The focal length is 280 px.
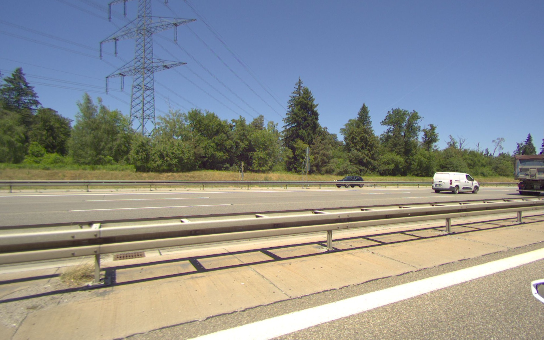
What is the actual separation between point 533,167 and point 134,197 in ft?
93.5

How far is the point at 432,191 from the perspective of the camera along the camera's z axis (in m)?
23.0

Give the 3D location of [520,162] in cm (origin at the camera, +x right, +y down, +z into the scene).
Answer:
(1991, -72, 2250)

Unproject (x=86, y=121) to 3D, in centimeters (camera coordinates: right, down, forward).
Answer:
(-3770, -977, 5601)

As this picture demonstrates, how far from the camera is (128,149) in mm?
62821

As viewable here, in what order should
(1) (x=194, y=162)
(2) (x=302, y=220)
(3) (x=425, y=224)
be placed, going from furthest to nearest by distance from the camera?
(1) (x=194, y=162), (3) (x=425, y=224), (2) (x=302, y=220)

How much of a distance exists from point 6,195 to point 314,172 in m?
59.0

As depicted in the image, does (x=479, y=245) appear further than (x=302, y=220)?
Yes

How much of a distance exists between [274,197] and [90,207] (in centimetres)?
840

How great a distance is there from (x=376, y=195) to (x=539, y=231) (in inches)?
394

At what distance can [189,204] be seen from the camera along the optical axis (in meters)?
11.5

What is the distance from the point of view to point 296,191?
19428 millimetres

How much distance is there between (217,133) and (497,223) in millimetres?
62924

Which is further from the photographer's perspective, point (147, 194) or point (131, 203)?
point (147, 194)

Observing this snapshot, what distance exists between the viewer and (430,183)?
22877 mm

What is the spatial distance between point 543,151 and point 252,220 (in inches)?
1065

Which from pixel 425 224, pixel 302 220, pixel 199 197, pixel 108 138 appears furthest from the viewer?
pixel 108 138

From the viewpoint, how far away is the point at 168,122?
62920mm

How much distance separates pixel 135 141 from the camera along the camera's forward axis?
51.3 metres

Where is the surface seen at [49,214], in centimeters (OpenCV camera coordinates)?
(-694, 126, 862)

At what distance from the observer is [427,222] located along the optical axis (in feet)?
27.4

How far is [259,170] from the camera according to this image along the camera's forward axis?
69.5 meters

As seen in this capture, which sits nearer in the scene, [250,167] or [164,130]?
[164,130]
